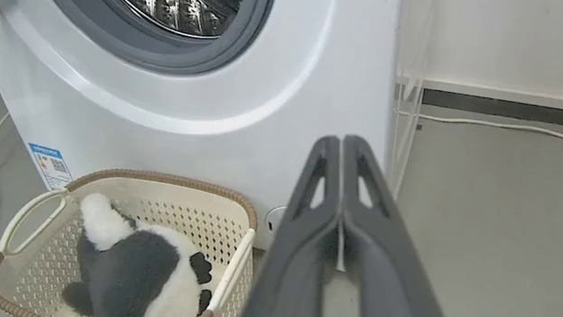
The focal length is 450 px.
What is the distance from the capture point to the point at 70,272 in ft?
2.282

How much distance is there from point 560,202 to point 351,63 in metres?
0.579

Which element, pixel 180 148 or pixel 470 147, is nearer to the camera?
pixel 180 148

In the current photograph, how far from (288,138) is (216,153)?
119mm

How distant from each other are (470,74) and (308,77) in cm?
61.8

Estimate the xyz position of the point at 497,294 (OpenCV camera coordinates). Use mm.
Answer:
(321, 204, 654)

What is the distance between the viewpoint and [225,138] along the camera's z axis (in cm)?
58.8

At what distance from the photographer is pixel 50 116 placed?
71.5cm

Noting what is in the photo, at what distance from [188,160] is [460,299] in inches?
17.52

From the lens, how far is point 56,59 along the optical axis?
644 millimetres

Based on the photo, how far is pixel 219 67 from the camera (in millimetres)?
552

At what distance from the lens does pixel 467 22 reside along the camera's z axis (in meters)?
0.880

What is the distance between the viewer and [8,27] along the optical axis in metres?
0.631

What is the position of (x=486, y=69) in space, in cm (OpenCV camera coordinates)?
(44.5, -19.4, 92.5)

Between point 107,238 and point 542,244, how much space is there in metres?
0.670

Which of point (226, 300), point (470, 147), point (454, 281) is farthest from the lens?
point (470, 147)

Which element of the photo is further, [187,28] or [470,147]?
[470,147]

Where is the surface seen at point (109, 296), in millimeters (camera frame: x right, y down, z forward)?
(-209, 167, 587)

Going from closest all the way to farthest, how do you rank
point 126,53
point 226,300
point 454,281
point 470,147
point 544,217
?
1. point 226,300
2. point 126,53
3. point 454,281
4. point 544,217
5. point 470,147

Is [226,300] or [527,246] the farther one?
[527,246]

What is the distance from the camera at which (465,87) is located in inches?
38.08

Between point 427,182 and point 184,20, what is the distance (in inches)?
21.01

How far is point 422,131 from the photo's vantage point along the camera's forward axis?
0.971m
